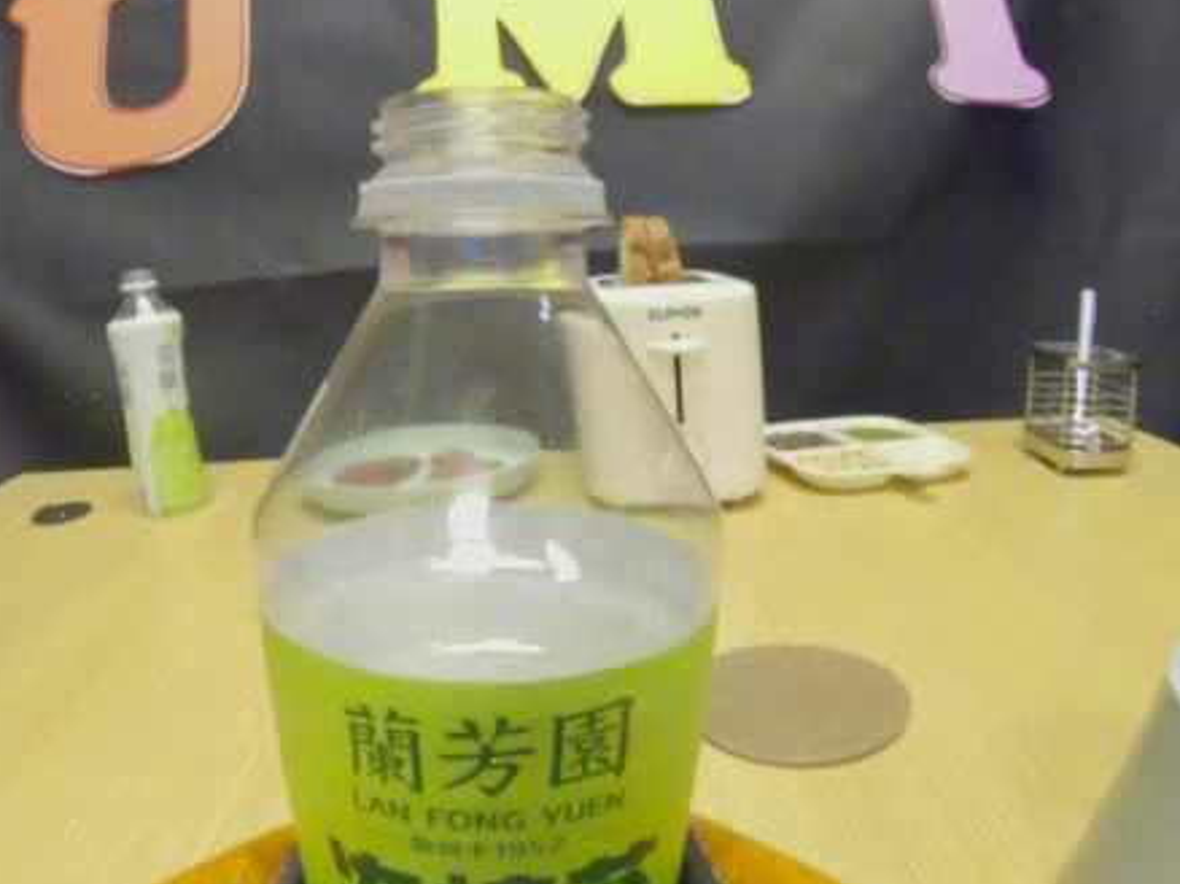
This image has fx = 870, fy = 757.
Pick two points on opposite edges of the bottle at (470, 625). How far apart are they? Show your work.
True span ≈ 5.1 cm
Opposite edges: (265, 625), (712, 625)
Span in the image = 712 - 265 = 447 px
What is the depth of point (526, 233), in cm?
9.6
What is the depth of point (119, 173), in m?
0.816
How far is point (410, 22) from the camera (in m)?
0.783
